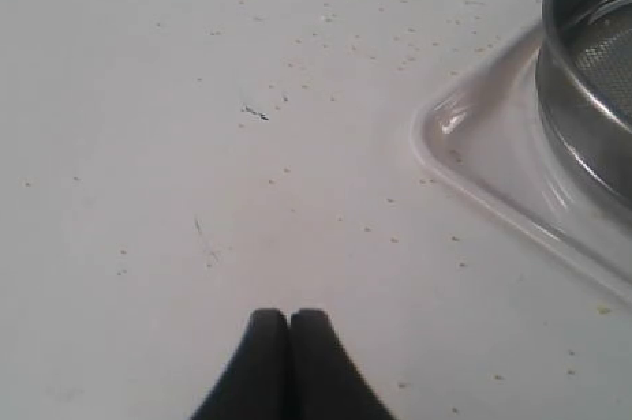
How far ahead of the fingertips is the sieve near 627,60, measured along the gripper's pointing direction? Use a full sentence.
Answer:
Along the tool axis, the sieve near 627,60 sits beyond the tool tip by 8.7 in.
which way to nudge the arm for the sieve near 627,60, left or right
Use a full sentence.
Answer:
Compared with the jaws, the sieve near 627,60 is off to the right.
